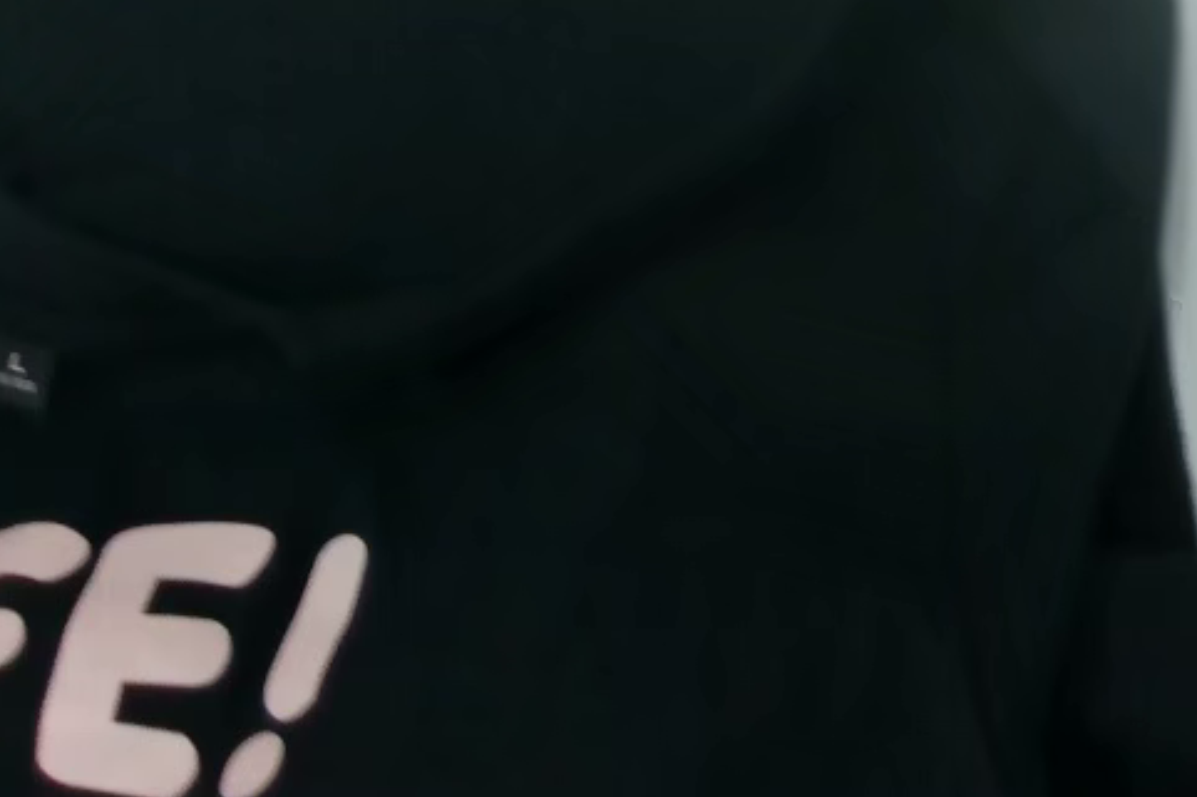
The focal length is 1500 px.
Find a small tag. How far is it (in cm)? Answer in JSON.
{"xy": [16, 371], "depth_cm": 33.6}
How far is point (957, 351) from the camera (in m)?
0.272
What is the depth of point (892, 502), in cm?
26.2
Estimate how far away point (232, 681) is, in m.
0.280
